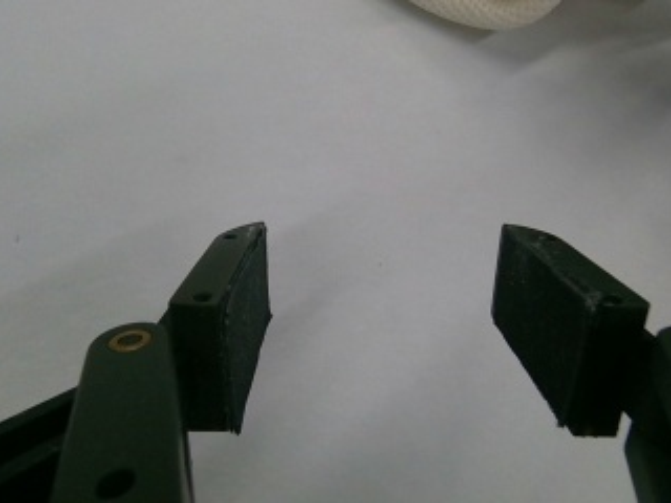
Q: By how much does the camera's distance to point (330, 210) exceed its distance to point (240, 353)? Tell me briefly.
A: Seen from the camera, point (330, 210) lies further off than point (240, 353) by about 9.0 cm.
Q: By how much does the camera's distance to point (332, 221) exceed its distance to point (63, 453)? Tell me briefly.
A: Seen from the camera, point (332, 221) lies further off than point (63, 453) by about 12.0 cm.
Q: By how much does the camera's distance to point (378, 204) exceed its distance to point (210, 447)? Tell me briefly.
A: Seen from the camera, point (378, 204) lies further off than point (210, 447) by about 5.1 cm.
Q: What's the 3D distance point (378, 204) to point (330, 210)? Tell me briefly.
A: As the crow flies, point (378, 204) to point (330, 210) is 2.0 cm.
